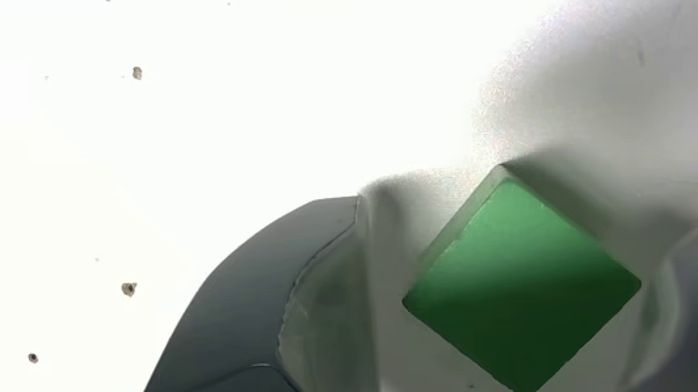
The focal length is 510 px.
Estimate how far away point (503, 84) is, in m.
0.147
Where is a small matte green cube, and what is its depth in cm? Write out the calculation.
Location: (521, 287)
Opposite edges: (452, 237), (586, 341)
Size in the image = √((586 − 452)² + (341 − 237)²) = 170 px
Real size ≈ 4.1 cm
Depth = focal length × real size / size in the image = 510 × 4.1 / 170 = 12.3 cm
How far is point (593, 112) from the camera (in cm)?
14.3
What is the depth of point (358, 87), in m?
0.155
